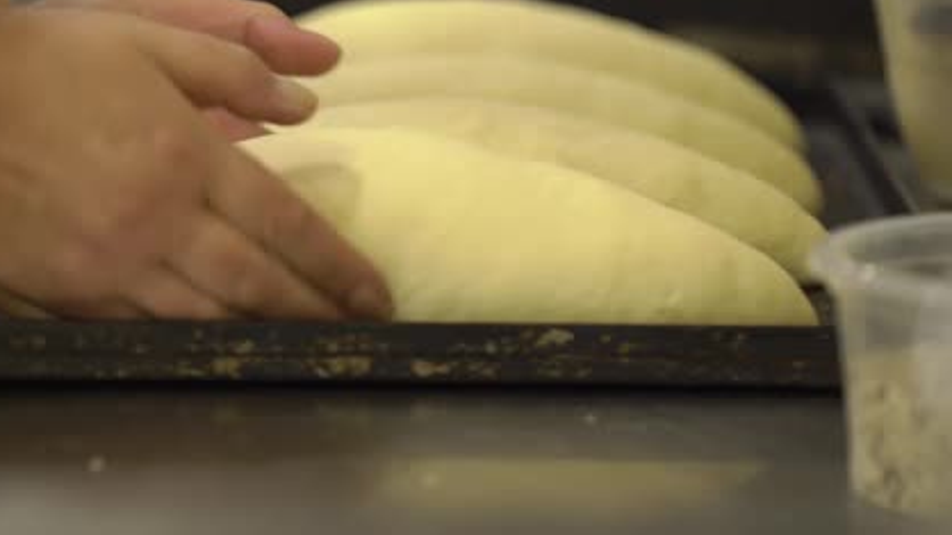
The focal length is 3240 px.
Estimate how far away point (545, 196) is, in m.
1.245
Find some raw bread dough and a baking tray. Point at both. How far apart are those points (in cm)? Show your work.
Raw bread dough: at (522, 235), depth: about 123.1 cm
Baking tray: at (260, 351), depth: about 119.0 cm
Difference in the image plane: about 10.8 cm
Depth difference = 123.1 - 119.0 = 4.1 cm
Total distance = sqrt(difference in the image plane^2 + depth difference^2) = sqrt(10.8^2 + 4.1^2) = 11.6 cm
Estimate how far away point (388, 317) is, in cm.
122.1
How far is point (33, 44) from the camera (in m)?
1.154
